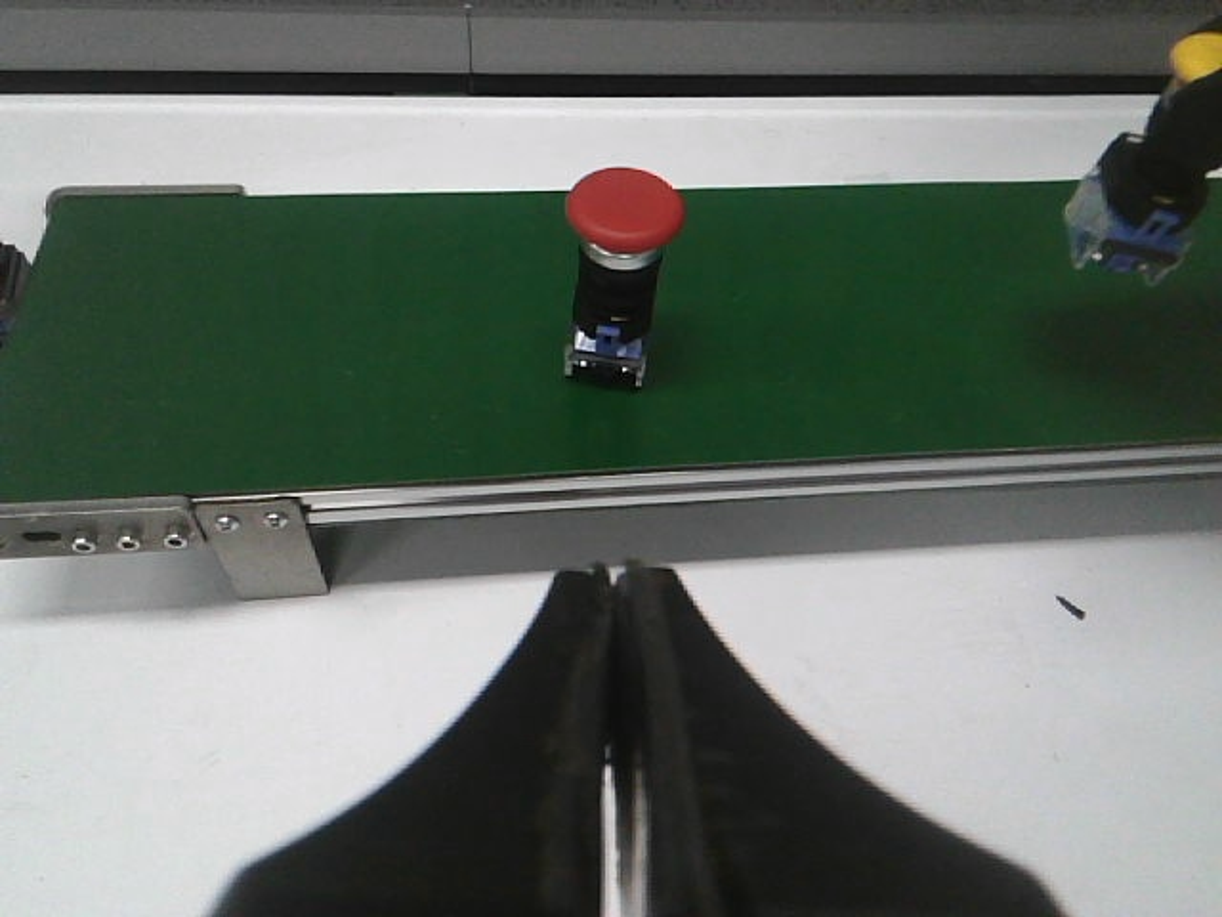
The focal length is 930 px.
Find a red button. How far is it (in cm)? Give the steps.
Location: (625, 211)
Edge pixels: (568, 211), (684, 211)
Size in pixels = 684 − 568 = 116 px
Physical size ≈ 3.7 cm
Depth = focal length × physical size ÷ size in pixels = 930 × 3.7 ÷ 116 = 29.7 cm
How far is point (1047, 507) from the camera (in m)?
0.414
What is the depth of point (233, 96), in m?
0.543
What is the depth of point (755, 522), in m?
0.399
